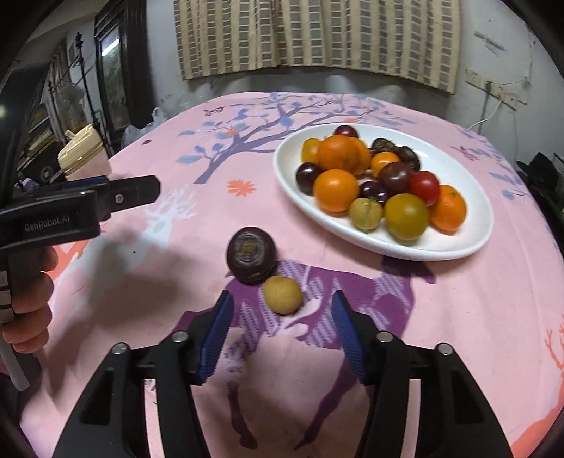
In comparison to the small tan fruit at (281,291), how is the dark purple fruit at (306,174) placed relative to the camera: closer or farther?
farther
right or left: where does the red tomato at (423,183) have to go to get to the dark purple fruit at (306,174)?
left
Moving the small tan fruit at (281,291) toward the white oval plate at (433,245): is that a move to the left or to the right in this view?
right
